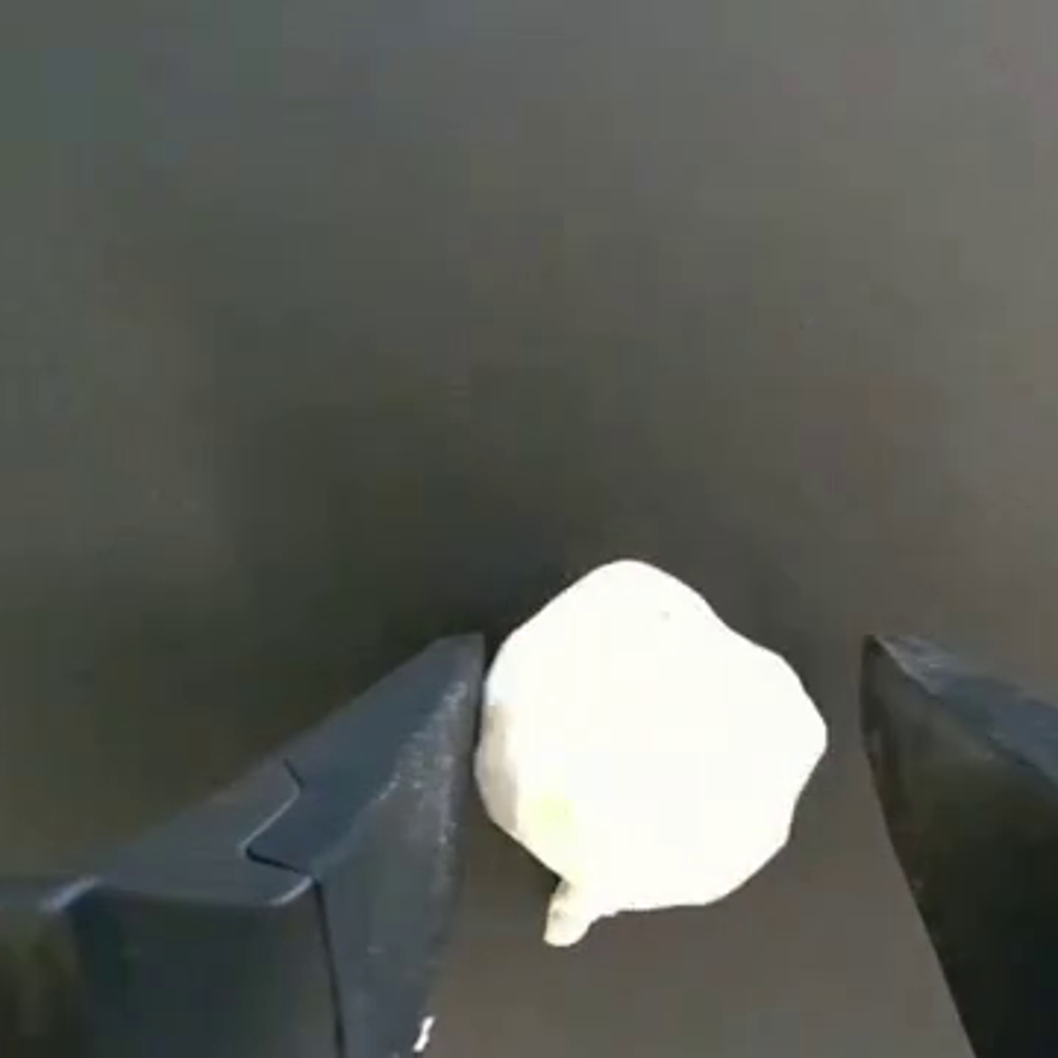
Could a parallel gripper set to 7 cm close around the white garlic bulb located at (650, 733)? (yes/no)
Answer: yes
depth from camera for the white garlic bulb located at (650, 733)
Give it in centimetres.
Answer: 9.6 cm, roughly.
